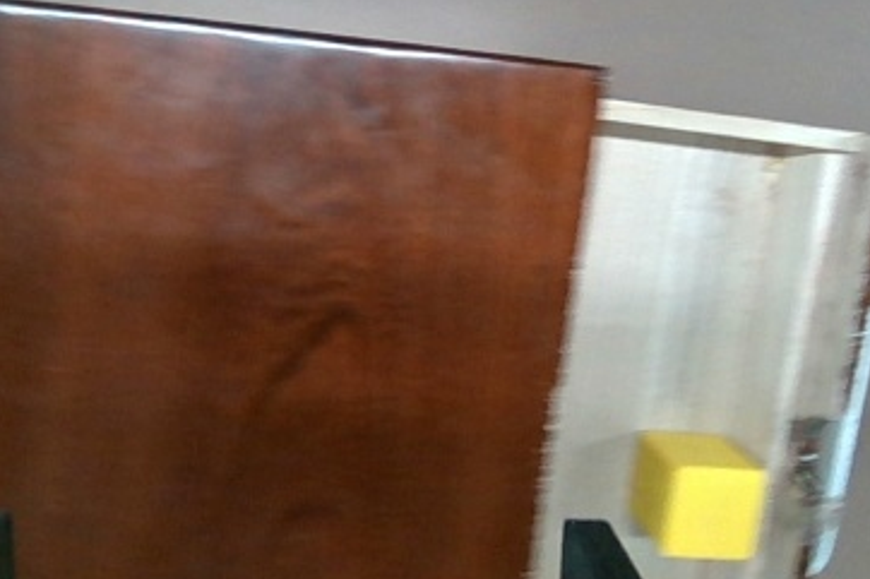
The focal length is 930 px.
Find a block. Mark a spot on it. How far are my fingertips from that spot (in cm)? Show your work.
Where the fingertips would meet: at (290, 540), depth ~ 16.4 cm
Block: at (695, 488), depth ~ 47.0 cm
Forward = object depth - fingertip depth = 47.0 - 16.4 = 30.6 cm
Right of the fingertips ~ 18.6 cm
Down from the fingertips ~ 9.0 cm
Distance = sqrt(forward**2 + right**2 + down**2) = sqrt(30.6**2 + 18.6**2 + 9.0**2) = 36.9 cm
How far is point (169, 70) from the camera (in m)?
0.379
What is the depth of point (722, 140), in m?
0.492
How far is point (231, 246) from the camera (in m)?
0.391
